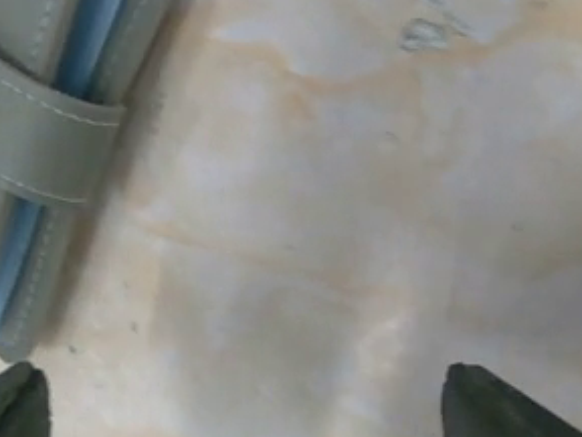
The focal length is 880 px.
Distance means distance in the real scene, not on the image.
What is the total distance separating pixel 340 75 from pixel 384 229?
2.9cm

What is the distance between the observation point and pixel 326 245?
0.166 m

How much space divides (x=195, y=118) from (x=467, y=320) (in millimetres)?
65

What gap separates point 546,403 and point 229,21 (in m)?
0.092

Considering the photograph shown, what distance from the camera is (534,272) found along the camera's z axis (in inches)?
6.09

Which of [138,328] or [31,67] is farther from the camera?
[138,328]

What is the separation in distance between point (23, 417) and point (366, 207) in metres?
0.071

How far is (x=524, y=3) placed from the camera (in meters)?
0.150

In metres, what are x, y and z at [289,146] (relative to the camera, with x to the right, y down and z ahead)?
(0.000, -0.013, 0.167)

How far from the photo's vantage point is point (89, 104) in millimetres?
154

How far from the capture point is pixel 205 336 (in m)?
0.177

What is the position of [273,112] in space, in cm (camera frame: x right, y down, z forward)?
(-0.3, -2.0, 16.7)

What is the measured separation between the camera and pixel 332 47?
0.531 ft

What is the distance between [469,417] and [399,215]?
0.042 m

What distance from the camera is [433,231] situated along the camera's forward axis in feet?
0.524

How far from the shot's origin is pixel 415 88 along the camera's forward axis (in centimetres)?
15.8

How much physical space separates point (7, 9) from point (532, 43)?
0.299 ft

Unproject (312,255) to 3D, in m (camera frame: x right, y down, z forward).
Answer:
(0.004, 0.007, 0.168)

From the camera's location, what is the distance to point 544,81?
0.495 feet
